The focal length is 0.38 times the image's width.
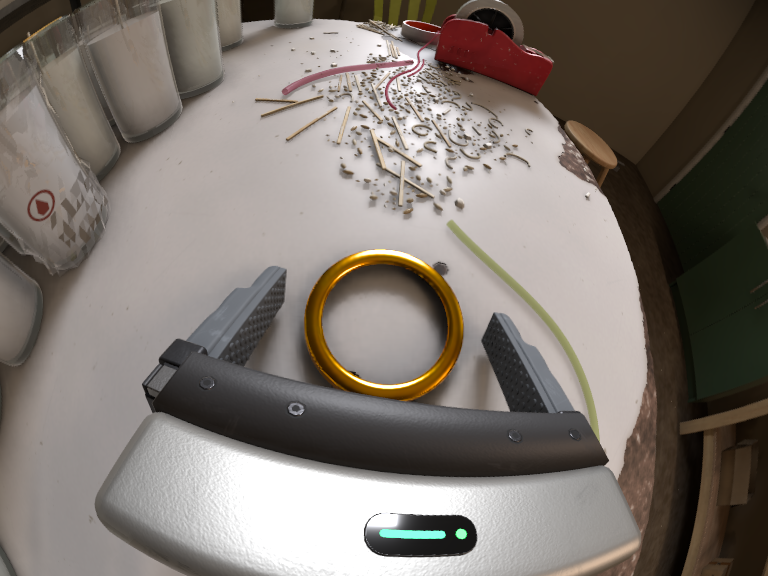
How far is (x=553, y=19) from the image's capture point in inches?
48.68

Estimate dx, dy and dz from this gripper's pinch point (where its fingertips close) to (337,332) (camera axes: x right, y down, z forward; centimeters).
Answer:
(-2.8, 1.4, 0.2)

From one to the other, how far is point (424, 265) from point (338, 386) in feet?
0.273

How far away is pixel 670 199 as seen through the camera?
1.612 m

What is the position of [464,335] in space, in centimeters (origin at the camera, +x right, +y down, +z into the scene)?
(4.7, 2.8, 16.5)

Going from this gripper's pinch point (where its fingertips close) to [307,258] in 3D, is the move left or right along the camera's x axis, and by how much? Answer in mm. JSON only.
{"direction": "left", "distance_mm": 49}

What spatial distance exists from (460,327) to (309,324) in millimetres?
80

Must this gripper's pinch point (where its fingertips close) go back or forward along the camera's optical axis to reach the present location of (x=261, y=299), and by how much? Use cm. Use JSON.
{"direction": "back", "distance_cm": 4.0}

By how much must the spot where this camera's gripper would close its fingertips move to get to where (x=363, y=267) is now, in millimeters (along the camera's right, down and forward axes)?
(-15, -22, 22)

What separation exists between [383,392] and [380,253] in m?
0.077

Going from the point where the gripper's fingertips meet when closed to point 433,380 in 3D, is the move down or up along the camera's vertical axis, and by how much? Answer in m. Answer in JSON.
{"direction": "down", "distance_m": 0.036}

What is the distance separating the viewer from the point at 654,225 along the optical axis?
1599mm

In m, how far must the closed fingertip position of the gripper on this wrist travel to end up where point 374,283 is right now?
0.024

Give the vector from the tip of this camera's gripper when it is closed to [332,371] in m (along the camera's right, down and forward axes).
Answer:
(-0.028, 0.030, -0.017)

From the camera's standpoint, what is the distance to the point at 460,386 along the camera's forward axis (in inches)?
5.97

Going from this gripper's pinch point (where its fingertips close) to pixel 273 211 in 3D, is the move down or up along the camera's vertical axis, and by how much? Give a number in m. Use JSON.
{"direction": "up", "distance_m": 0.061}

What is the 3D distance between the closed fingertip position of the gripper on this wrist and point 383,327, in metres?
0.014

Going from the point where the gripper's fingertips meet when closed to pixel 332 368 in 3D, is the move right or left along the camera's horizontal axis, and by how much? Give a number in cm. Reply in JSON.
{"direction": "left", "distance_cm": 2.8}

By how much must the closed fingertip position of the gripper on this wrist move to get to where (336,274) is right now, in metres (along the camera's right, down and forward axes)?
(-0.029, -0.017, 0.006)

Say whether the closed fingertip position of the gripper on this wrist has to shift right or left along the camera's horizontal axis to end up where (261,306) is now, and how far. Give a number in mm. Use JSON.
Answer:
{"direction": "left", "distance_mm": 54}
